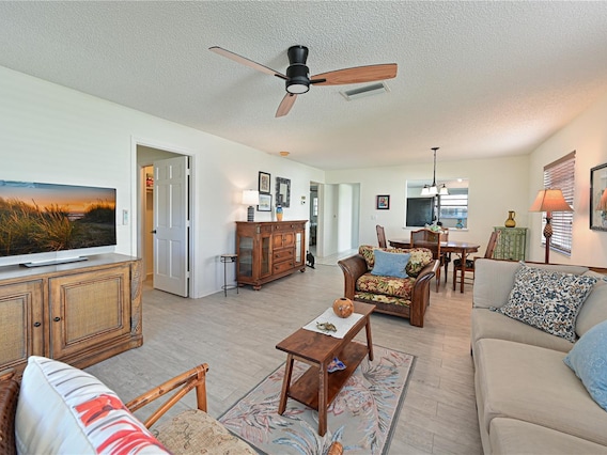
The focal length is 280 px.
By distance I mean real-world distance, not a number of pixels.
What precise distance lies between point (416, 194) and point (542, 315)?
570cm

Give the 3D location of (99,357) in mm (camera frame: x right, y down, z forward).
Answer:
(-1728, 1101, 2277)

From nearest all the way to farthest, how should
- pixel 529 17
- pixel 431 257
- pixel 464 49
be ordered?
pixel 529 17
pixel 464 49
pixel 431 257

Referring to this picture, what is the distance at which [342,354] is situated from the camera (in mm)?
2345

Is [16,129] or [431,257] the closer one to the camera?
[16,129]

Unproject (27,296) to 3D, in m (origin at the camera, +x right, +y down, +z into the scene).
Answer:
(-1.93, 0.48, 1.85)

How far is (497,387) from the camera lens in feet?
4.66

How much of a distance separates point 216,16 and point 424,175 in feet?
19.9

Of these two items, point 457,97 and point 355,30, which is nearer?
point 355,30

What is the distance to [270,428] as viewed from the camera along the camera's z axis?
1.68 metres

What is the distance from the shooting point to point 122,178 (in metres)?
3.02

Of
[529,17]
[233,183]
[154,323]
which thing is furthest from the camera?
[233,183]

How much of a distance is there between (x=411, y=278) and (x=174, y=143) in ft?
11.6

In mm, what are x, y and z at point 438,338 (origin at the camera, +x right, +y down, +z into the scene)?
(1382, 1142, 2969)

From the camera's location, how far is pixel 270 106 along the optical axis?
3032mm

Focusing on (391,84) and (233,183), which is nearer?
(391,84)

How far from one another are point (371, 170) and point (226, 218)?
4323mm

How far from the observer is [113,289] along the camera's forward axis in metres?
2.38

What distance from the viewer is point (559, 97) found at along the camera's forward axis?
291 cm

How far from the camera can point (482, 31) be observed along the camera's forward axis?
1826mm

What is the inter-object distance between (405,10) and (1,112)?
3.12 m

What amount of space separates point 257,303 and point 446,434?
8.70ft

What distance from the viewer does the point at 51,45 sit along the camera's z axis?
190 centimetres
